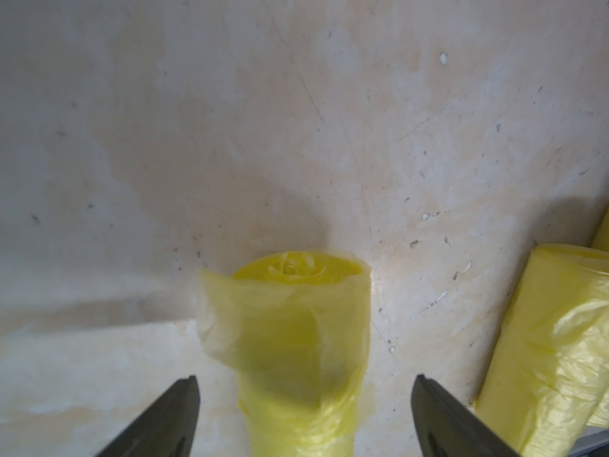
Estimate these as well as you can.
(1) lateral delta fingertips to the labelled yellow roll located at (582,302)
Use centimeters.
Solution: right: 14.2 centimeters
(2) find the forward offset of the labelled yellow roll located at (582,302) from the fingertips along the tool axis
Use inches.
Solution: 1.6 inches
